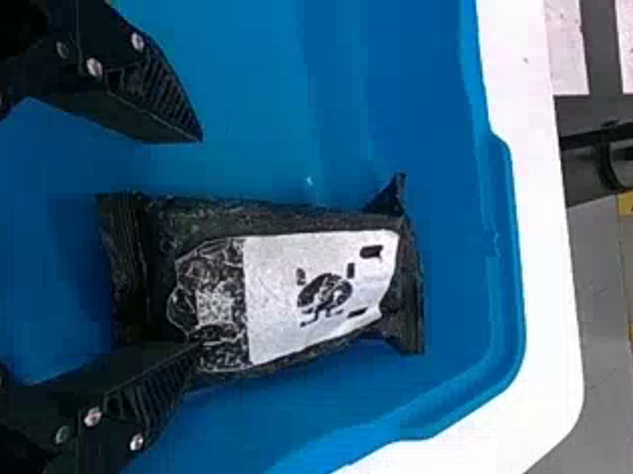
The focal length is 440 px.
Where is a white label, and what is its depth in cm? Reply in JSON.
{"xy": [318, 276], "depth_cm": 18.1}
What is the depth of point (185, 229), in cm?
15.3
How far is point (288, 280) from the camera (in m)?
0.174
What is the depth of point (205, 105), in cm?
20.0
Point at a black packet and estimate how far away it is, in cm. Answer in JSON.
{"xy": [264, 280], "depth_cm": 16.8}
